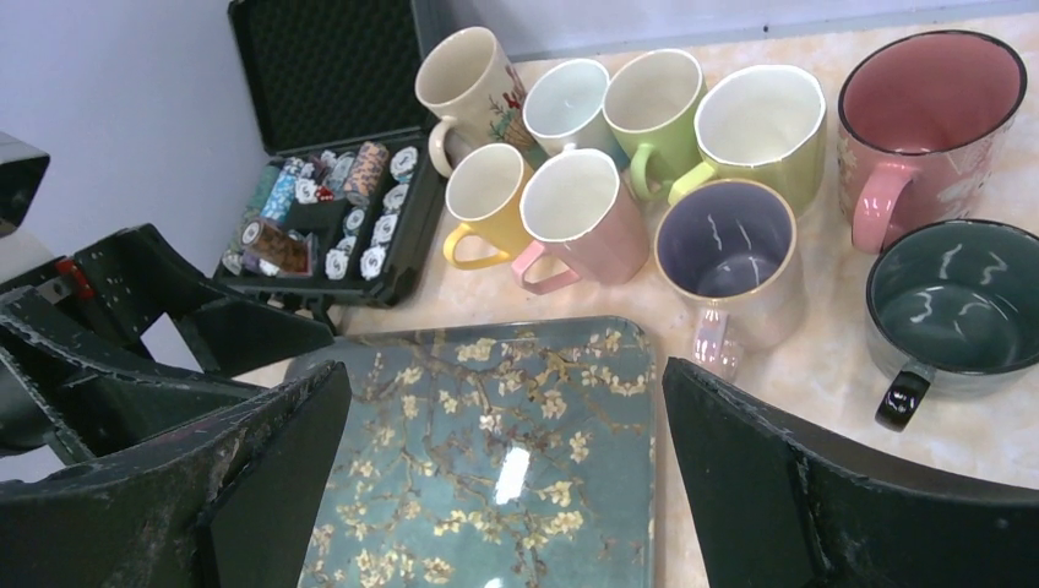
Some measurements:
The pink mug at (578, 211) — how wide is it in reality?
Approximately 91 millimeters.
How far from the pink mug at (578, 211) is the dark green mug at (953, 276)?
Approximately 261 millimeters.
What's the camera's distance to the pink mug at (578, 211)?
Approximately 441 millimeters.
